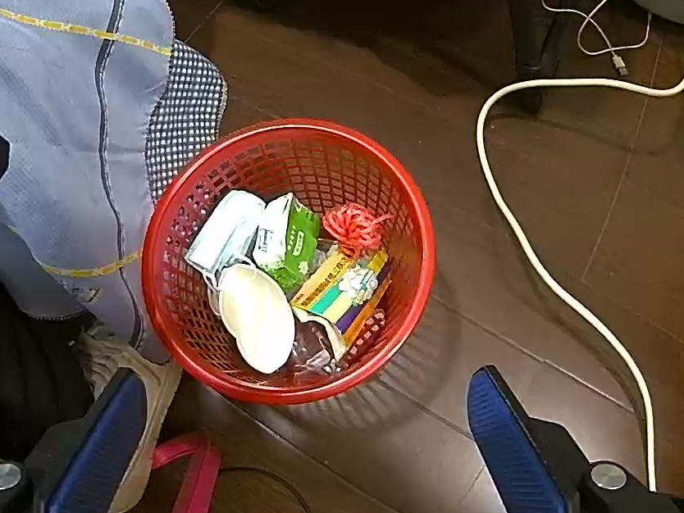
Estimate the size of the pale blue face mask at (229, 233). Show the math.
Real size ~ 7.7 cm
Edges: (203, 275), (254, 195)
Size in pixels = sqrt((254 - 203)**2 + (275 - 195)**2) = 95 px
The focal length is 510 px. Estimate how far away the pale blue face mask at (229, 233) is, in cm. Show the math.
Distance from the camera = focal length * real size / size in pixels = 510 * 7.7 / 95 = 41.3 cm
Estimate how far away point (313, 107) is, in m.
0.592
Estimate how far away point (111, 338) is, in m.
0.433
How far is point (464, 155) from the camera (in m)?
0.543
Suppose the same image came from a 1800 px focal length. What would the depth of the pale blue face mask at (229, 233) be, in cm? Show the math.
Distance from the camera = focal length * real size / size in pixels = 1800 * 7.7 / 95 = 145.9 cm
